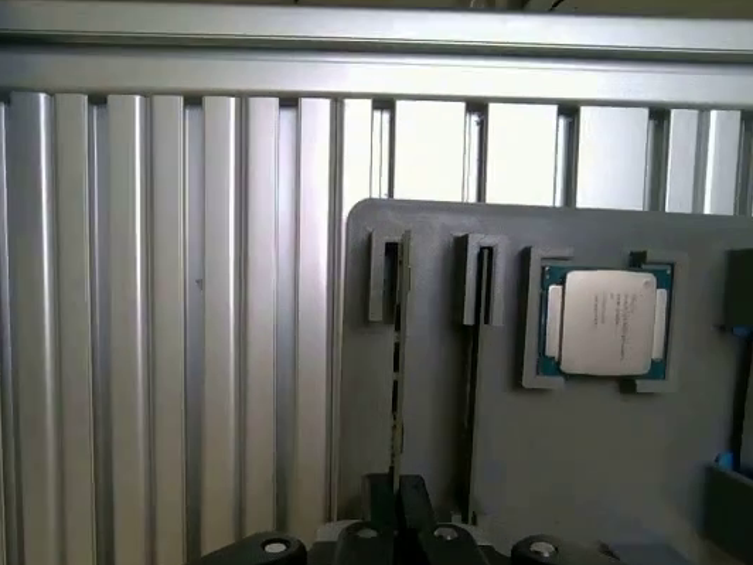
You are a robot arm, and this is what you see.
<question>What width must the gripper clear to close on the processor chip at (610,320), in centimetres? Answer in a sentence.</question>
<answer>The real width of the processor chip at (610,320) is roughly 4.0 centimetres.</answer>
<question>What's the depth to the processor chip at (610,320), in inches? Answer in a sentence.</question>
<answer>The depth of the processor chip at (610,320) is 8.7 inches.</answer>
